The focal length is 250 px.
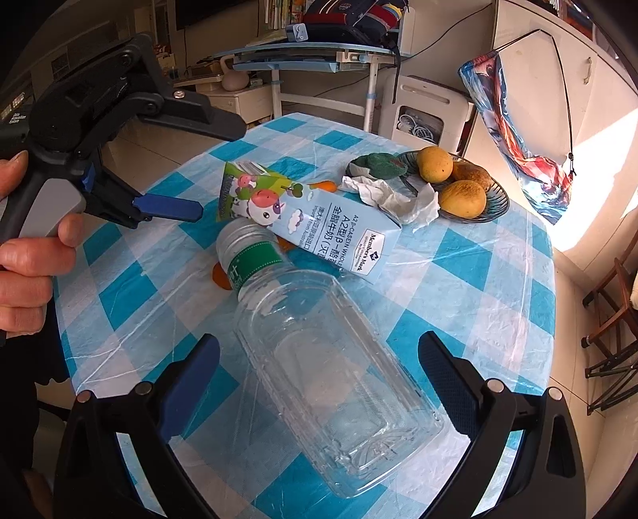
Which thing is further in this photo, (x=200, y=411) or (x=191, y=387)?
(x=200, y=411)

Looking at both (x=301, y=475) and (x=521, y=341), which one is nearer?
(x=301, y=475)

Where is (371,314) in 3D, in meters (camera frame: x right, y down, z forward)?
(0.037, 0.033, 0.171)

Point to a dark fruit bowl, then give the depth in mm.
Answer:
[499, 204], 229 mm

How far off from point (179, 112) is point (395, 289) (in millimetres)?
182

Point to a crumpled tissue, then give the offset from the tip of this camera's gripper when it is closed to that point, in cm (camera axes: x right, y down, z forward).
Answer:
(399, 200), offset (7.8, -10.3, 9.9)

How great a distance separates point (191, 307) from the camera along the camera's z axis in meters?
0.17

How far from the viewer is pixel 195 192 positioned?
261 mm

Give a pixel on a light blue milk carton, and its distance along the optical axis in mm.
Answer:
(319, 224), 152 mm

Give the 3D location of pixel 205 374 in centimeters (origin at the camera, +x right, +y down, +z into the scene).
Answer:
(-4.8, 4.5, 8.9)

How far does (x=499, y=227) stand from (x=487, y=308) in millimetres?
126

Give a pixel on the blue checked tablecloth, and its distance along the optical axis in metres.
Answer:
[459,304], 0.174 metres

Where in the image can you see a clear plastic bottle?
(319, 379)

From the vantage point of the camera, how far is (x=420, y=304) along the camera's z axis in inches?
6.89

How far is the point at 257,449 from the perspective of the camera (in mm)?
112

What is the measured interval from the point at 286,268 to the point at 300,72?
5.059 feet

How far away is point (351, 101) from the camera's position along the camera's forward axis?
108.5 centimetres

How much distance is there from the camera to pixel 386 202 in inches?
8.99

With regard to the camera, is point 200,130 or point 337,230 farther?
point 337,230

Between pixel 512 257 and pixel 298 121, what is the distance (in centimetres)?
39.4

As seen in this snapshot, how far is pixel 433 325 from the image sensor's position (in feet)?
0.54

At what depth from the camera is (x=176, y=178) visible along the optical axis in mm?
281
